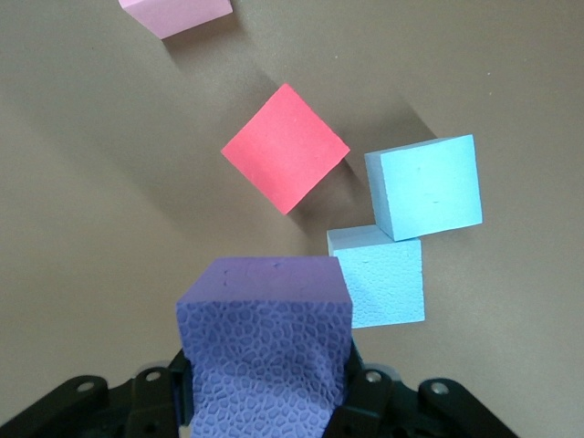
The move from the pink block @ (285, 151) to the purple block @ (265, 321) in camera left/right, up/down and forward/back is 0.4 cm to the left, 8.0 cm down and 11.1 cm back.
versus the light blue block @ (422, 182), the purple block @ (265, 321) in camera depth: closer
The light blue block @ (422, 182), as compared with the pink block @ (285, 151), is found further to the right in the image.
